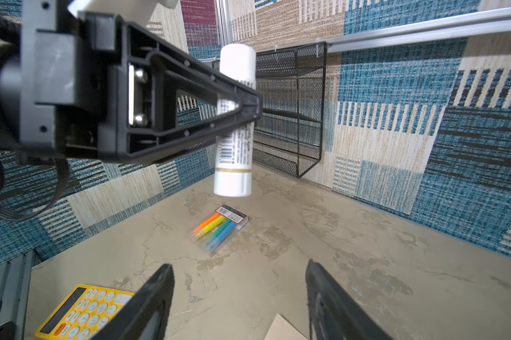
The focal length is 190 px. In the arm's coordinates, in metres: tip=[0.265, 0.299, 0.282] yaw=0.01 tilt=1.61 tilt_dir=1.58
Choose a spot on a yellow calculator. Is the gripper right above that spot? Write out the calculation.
Yellow calculator: pixel (92, 305)
Where the gripper would land: below the image
Gap right in the image ≈ -0.297 m
Gap up in the image ≈ 0.163 m
Image right, in the arm's axes = (cos(yaw), sin(yaw)) = (cos(0.01), sin(0.01)) = (1.000, 0.010)
Image up, in the arm's axes = (-sin(yaw), cos(yaw)) = (-0.010, 1.000)
Move = gap right × image right + gap up × image up = -0.297 × (1.000, 0.010) + 0.163 × (-0.010, 1.000) = (-0.299, 0.160) m
Target = tip + move = (0.265, 0.299) + (-0.299, 0.160) = (-0.034, 0.459) m
Distance to move = √((-0.299)² + 0.160²) = 0.339 m
Lined up (within 0.02 m)? 0.339 ≥ 0.02, so no
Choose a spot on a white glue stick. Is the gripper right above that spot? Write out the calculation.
White glue stick: pixel (237, 63)
Where the gripper would land: below the image
Gap right in the image ≈ 0.008 m
Gap up in the image ≈ 0.069 m
Image right, in the arm's axes = (cos(yaw), sin(yaw)) = (cos(0.01), sin(0.01)) = (1.000, 0.010)
Image up, in the arm's axes = (-sin(yaw), cos(yaw)) = (-0.010, 1.000)
Move = gap right × image right + gap up × image up = 0.008 × (1.000, 0.010) + 0.069 × (-0.010, 1.000) = (0.007, 0.069) m
Target = tip + move = (0.265, 0.299) + (0.007, 0.069) = (0.272, 0.368) m
Distance to move = √(0.007² + 0.069²) = 0.069 m
Lined up (within 0.02 m)? 0.069 ≥ 0.02, so no
